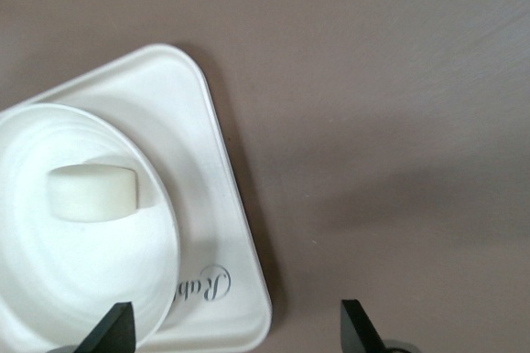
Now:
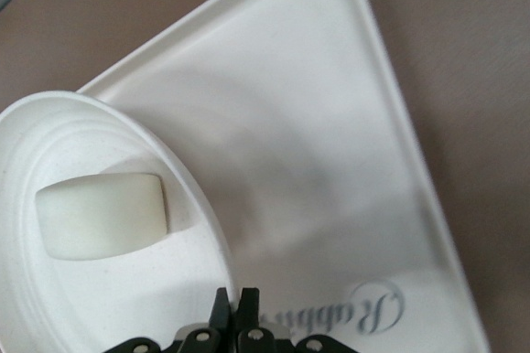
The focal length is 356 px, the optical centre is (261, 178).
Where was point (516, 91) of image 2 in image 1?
[292, 152]
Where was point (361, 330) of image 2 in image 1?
[206, 298]
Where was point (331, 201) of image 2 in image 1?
[188, 211]
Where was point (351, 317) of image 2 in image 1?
[200, 289]
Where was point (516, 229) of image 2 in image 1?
[293, 235]
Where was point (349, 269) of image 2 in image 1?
[198, 257]
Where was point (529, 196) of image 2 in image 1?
[299, 215]
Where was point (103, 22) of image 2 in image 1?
[30, 60]
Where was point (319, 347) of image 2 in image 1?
on the gripper
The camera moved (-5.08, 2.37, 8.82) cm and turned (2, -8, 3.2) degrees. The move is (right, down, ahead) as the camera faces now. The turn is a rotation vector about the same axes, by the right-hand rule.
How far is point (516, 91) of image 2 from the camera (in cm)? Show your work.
Match in image 1: (292, 152)
Lens distortion: small
With the camera's turn undone = (292, 152) rotated by (-2, 8, -3.2) degrees = (342, 161)
Shift in x = 342 - 516 = -174 px
Pixels from centre = 342 - 261 = 81 px
Depth = (focal length * move right - pixels from centre * move ahead) / shift = (356 * (-5.08) - 81 * 8.82) / (-174) = (-1808.48 - 714.42) / (-174) = -2522.9 / (-174) = 14.5 cm
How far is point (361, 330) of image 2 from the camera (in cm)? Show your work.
Match in image 1: (206, 298)
Lens distortion: small
With the camera's turn undone = (206, 298) rotated by (-2, 8, -3.2) degrees = (263, 312)
Shift in x = 263 - 361 = -98 px
Pixels from centre = 263 - 261 = 2 px
Depth = (focal length * move right - pixels from centre * move ahead) / shift = (356 * (-5.08) - 2 * 8.82) / (-98) = (-1808.48 - 17.64) / (-98) = -1826.12 / (-98) = 18.6 cm
